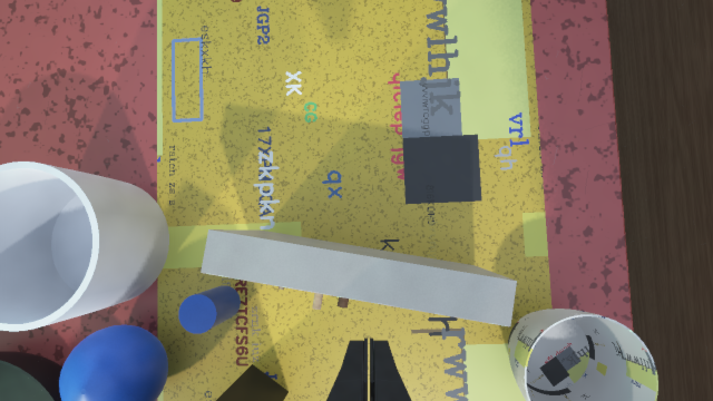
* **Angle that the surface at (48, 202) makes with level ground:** 88 degrees
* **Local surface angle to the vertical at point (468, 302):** 90 degrees
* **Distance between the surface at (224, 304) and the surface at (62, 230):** 156 millimeters
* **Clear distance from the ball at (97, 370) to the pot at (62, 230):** 14 millimeters
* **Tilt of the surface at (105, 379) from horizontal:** 23 degrees
